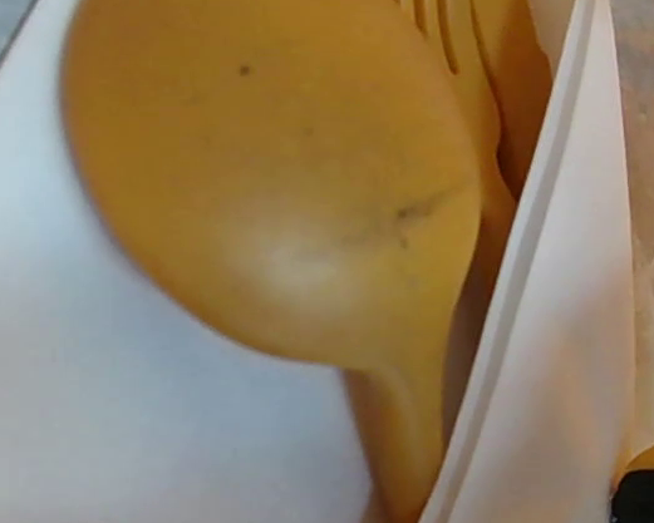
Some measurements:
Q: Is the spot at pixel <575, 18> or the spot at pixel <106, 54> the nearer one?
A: The spot at pixel <106, 54>
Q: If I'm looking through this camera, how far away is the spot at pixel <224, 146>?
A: About 6.7 centimeters
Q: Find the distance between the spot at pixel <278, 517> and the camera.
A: About 8.3 centimeters
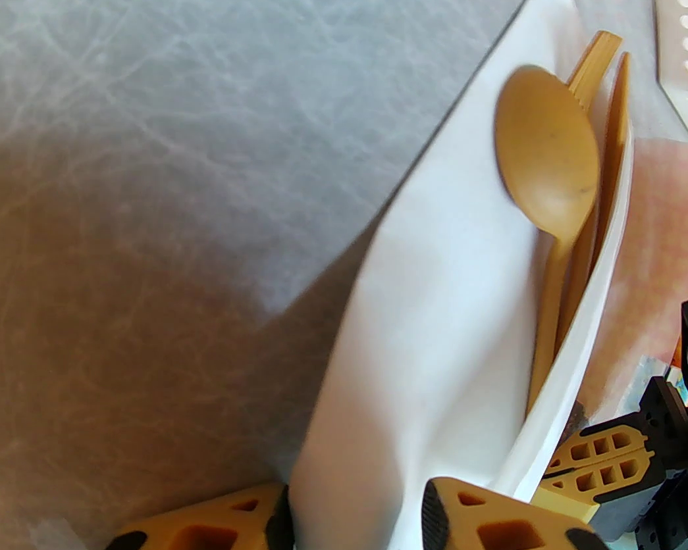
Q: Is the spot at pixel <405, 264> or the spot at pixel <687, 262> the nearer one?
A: The spot at pixel <405, 264>
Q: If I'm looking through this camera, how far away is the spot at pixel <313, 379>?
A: About 8.7 centimeters
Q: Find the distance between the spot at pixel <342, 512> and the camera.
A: About 8.6 centimeters
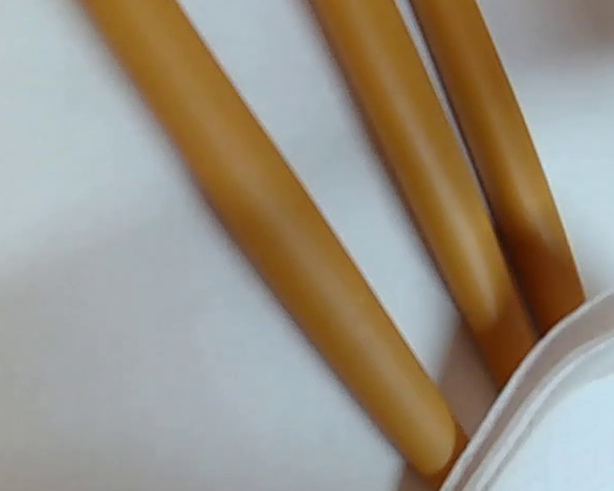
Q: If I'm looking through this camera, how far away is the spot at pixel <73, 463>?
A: About 6.6 centimeters
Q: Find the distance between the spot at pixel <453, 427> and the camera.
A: About 8.4 centimeters
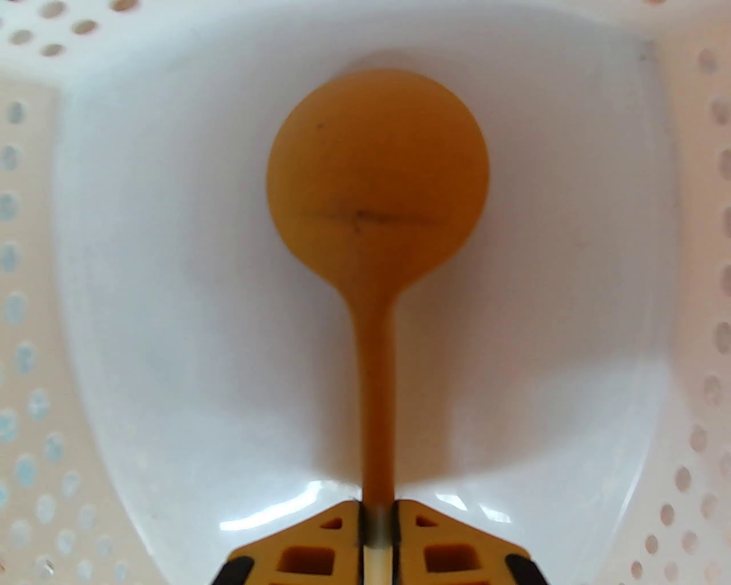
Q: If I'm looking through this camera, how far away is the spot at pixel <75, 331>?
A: About 9.0 centimeters
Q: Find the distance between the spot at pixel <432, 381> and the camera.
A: About 9.1 centimeters
